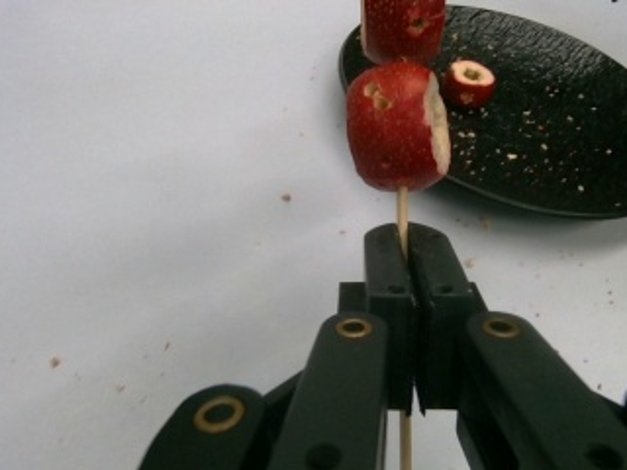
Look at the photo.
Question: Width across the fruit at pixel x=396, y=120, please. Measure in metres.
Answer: approx. 0.022 metres

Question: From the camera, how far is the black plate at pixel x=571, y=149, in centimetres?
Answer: approx. 24.4 centimetres

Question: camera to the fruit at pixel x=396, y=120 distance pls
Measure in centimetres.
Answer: approx. 8.7 centimetres

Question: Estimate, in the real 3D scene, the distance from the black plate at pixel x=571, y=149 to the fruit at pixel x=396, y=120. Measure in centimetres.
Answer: approx. 19.6 centimetres

